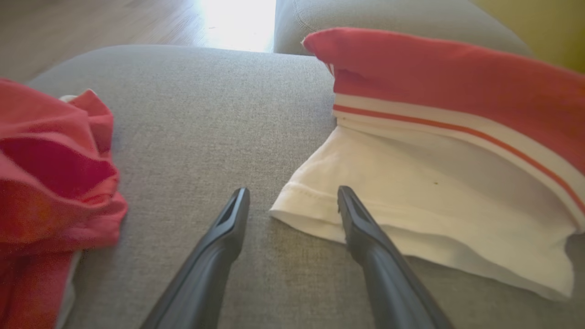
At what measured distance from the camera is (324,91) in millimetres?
192

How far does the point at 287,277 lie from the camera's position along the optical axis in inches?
3.80

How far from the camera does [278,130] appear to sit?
0.158 metres

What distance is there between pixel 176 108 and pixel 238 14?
127.9 cm

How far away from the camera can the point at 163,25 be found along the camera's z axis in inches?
40.70

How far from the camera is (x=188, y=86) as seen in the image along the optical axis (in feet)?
0.607

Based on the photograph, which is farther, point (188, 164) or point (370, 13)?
point (370, 13)

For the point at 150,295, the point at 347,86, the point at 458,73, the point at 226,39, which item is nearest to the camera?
the point at 150,295

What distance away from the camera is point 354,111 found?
14.6 cm

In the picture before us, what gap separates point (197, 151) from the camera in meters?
0.141

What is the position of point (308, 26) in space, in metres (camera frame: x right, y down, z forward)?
(0.033, -0.243, 0.415)

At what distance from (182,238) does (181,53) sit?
0.193m

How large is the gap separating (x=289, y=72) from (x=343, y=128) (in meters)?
0.093

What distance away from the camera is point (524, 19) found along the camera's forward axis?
0.505 meters

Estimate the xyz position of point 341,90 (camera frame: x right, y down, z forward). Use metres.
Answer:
(0.032, -0.043, 0.144)

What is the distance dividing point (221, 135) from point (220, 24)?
1.184m

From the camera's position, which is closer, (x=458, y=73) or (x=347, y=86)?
(x=458, y=73)

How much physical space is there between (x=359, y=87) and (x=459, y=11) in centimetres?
59.2

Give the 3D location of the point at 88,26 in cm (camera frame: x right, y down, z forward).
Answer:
(-92.4, -59.8, 97.5)

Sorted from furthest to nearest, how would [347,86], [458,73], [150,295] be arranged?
1. [347,86]
2. [458,73]
3. [150,295]

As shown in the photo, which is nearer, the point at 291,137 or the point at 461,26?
the point at 291,137

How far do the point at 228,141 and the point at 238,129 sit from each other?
0.043 ft

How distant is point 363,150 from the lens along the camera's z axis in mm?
137
